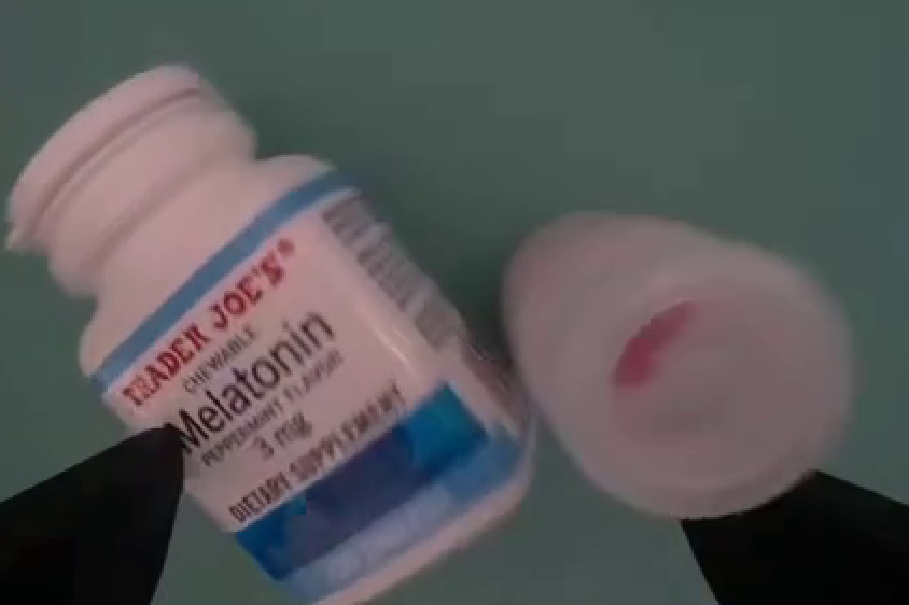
Which side of the white cap located at (681, 345), right or left in the image, would need padding to protect it from a sideways knock against the bottle located at (274, 343)?
Left

If the wrist camera were rolled a half turn about its viewing axis before the shot, which side of the bottle located at (274, 343) would the white cap located at (681, 345) appear on, right or left?
Left

